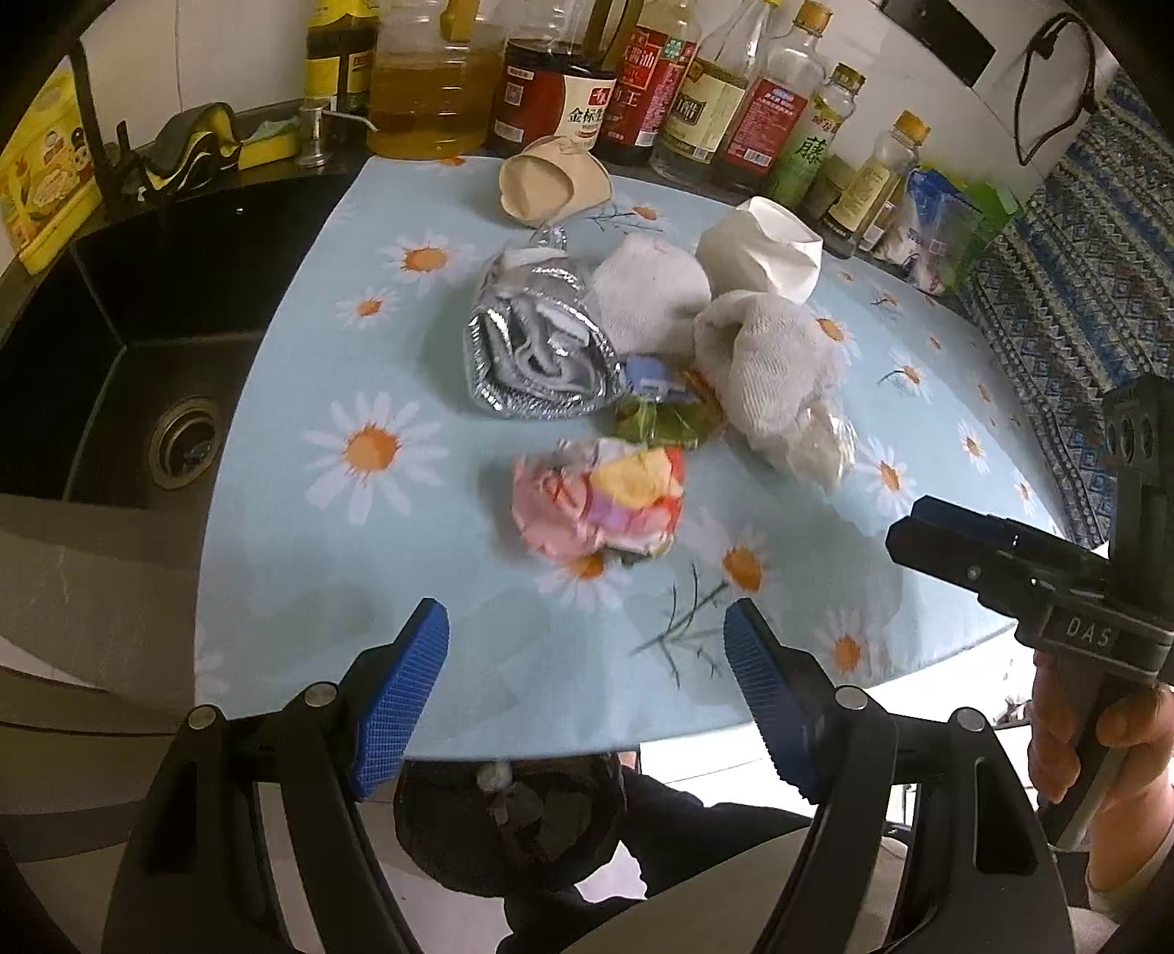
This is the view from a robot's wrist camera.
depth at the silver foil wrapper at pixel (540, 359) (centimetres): 17.2
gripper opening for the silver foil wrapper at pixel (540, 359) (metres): 0.054
